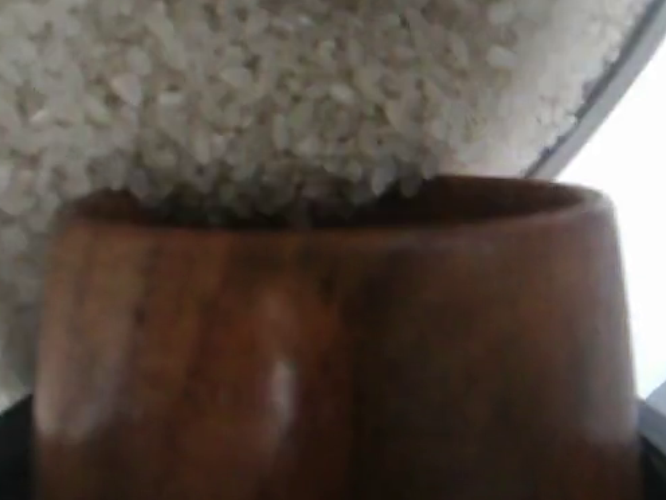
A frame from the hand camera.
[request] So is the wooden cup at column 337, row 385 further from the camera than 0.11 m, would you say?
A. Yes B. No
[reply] B
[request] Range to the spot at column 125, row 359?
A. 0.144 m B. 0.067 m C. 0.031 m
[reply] B
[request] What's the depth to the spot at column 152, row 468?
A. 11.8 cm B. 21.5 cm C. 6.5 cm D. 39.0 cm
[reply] C
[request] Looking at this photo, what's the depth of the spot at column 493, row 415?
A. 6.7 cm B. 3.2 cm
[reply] A
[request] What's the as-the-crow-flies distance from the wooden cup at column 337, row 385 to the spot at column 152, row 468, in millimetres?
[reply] 20 mm.
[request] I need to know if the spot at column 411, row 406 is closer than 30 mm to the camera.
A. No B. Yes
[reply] A
